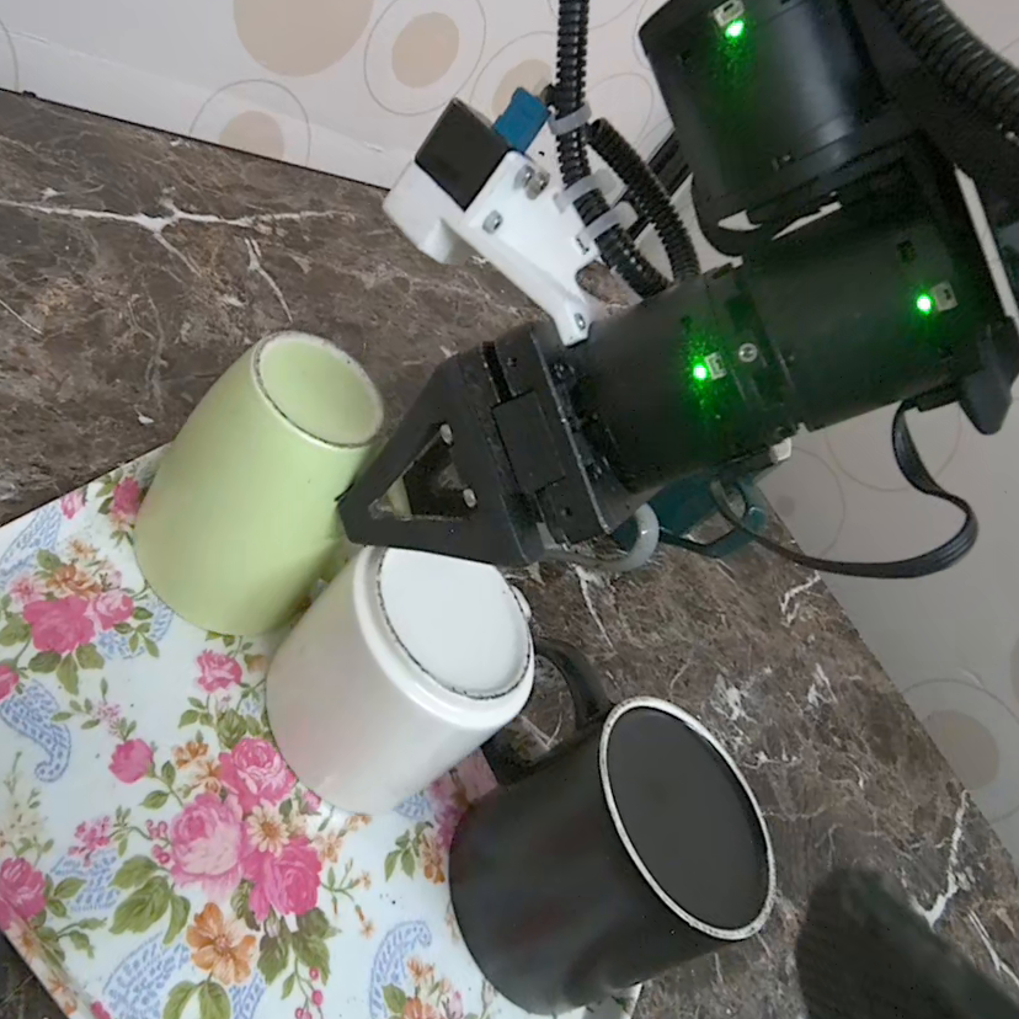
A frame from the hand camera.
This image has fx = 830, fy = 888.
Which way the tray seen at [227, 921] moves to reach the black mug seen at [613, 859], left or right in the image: right.
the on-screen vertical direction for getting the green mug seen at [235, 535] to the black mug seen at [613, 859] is down
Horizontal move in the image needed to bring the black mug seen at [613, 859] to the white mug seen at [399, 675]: left.
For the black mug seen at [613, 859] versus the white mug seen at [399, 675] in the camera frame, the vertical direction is down.
